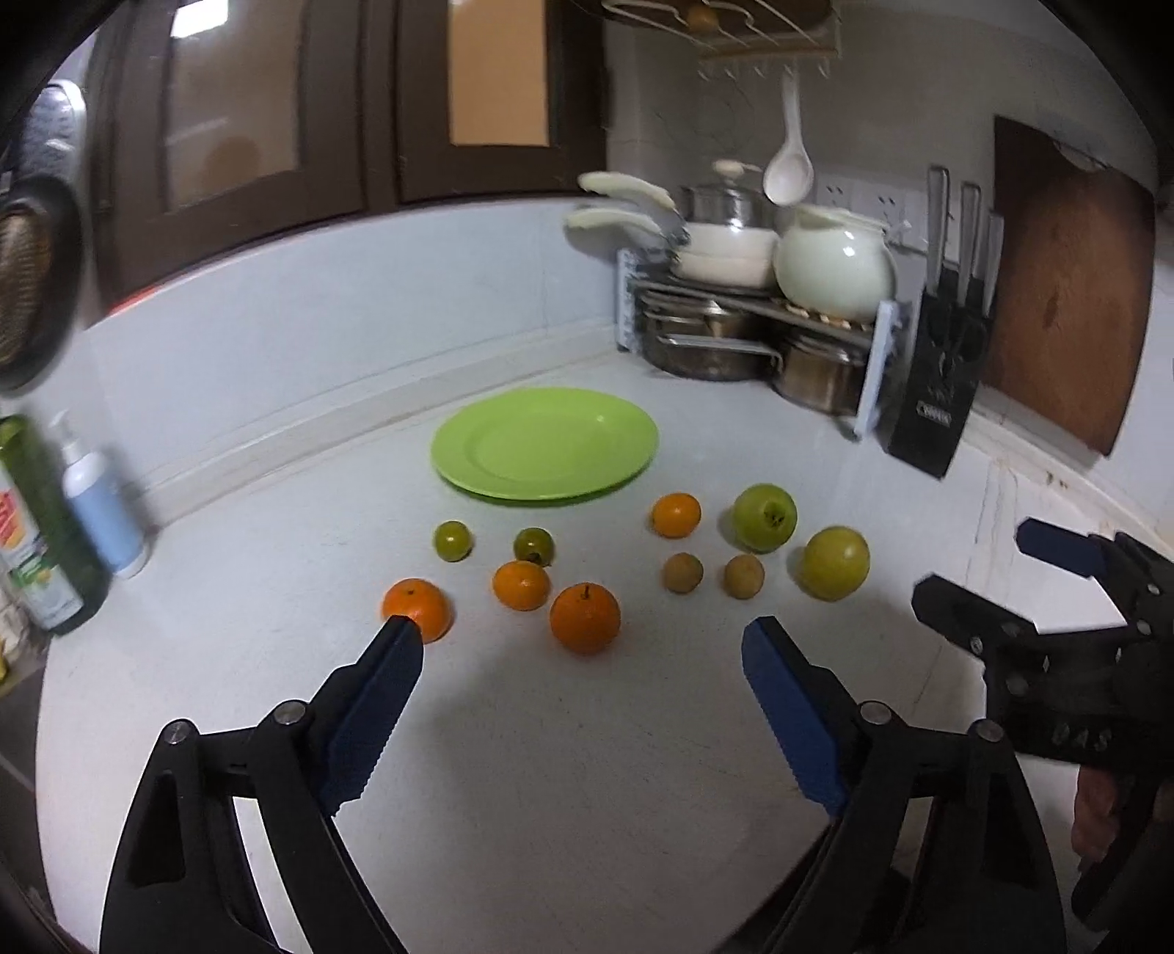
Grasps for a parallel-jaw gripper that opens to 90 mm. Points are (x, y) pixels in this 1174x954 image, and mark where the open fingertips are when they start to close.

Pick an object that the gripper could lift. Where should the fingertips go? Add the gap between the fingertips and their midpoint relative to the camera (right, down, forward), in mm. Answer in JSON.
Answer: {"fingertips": [[538, 630], [632, 637]], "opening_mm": 56, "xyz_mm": [2, 80, 255]}

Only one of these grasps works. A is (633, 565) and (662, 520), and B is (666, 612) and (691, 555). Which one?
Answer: B

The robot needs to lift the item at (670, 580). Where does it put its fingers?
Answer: [[642, 607], [715, 558]]

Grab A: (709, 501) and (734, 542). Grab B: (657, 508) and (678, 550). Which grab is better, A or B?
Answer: B

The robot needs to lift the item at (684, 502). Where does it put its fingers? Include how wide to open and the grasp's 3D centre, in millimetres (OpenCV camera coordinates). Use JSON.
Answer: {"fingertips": [[639, 525], [706, 520]], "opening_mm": 53, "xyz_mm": [70, 19, 340]}

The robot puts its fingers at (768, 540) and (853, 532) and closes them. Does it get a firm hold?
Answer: No

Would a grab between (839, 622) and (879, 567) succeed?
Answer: No

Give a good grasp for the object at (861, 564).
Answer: [[780, 570], [875, 570]]

